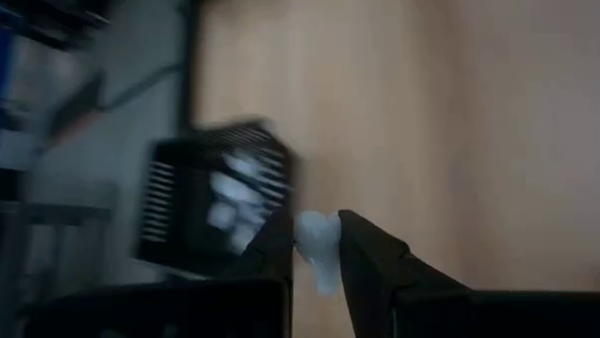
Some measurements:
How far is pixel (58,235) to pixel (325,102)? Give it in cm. approx. 299 centimetres
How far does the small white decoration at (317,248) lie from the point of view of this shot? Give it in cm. approx. 12 centimetres
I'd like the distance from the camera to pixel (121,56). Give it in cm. approx. 280 centimetres
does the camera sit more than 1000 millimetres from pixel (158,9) yes
